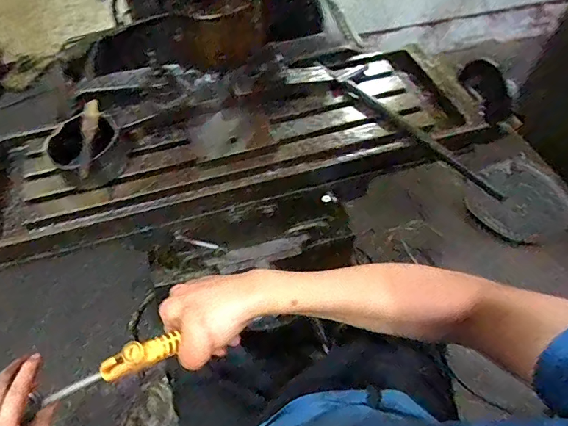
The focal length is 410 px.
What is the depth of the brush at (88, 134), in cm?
59.5
